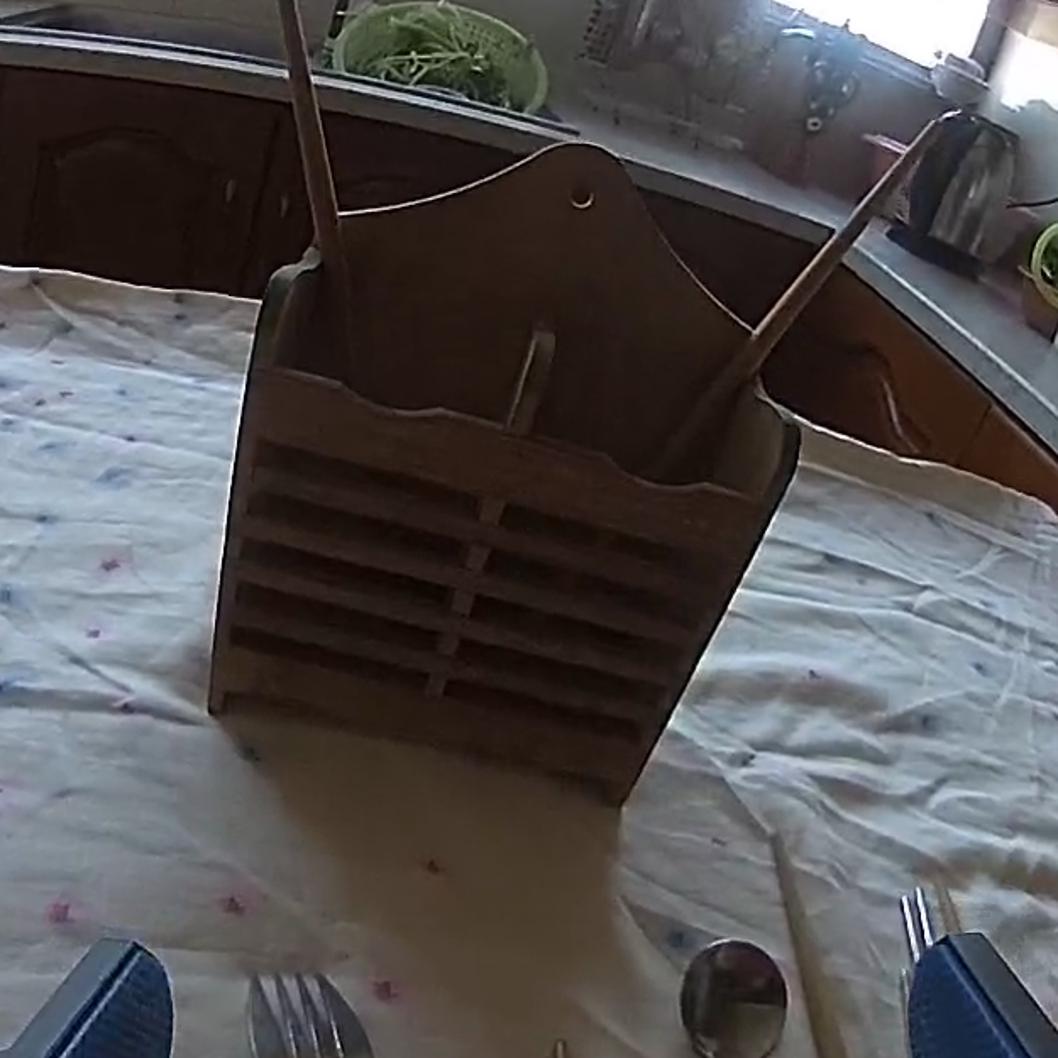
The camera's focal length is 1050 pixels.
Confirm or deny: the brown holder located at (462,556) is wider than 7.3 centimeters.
yep
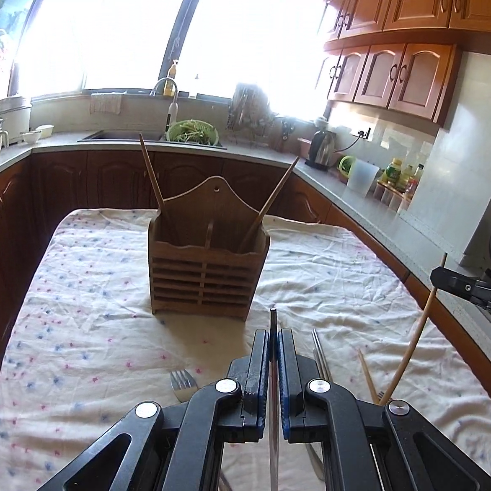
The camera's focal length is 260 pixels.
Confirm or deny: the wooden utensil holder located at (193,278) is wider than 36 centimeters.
nope
